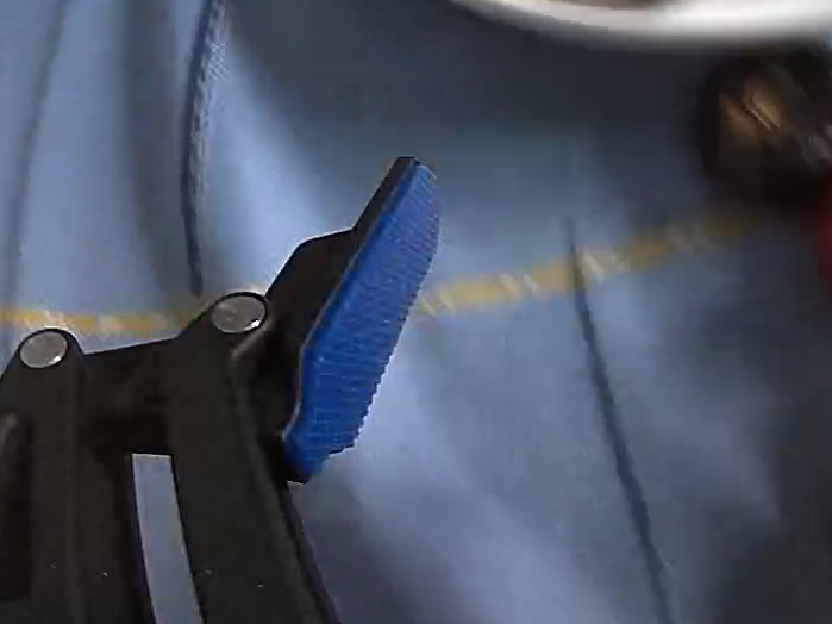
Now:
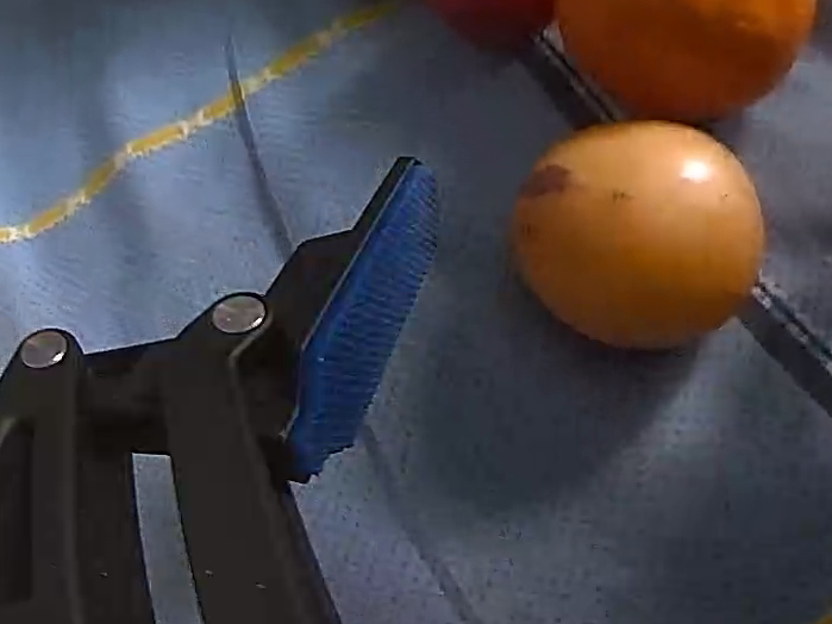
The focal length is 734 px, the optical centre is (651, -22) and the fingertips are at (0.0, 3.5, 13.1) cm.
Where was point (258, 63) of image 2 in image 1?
[604, 245]
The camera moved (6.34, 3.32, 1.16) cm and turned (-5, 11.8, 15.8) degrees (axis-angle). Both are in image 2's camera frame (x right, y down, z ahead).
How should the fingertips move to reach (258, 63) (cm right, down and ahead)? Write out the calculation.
Match in image 1: (604, 245)
Lens distortion: too large to triangulate
Estimated depth ~ 15.4 cm
Right of the camera ~ -9.2 cm
Down from the camera ~ 2.0 cm
Offset = (right, down, depth) - fingertips = (-9.2, 2.0, 15.4) - (0.0, 3.5, 13.1) = (-9.2, -1.5, 2.3) cm
Between the fingers? no
